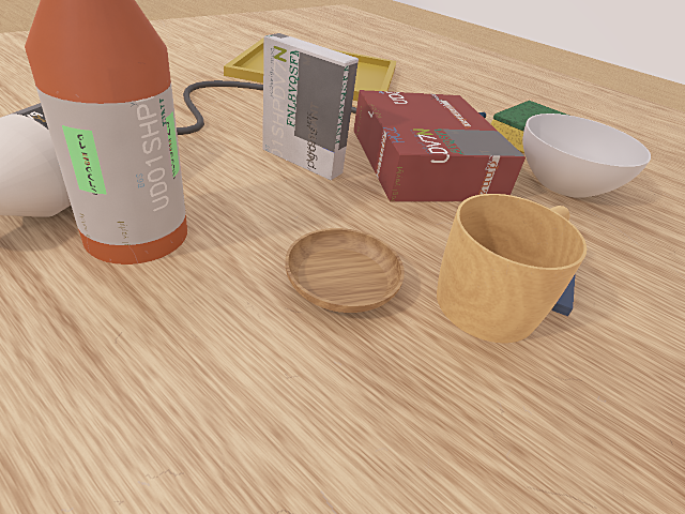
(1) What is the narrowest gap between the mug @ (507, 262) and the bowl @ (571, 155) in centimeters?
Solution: 9.3
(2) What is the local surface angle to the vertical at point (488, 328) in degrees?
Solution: 7
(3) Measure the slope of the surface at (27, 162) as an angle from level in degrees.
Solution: 58
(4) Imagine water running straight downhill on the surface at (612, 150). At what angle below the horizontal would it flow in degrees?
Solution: 68
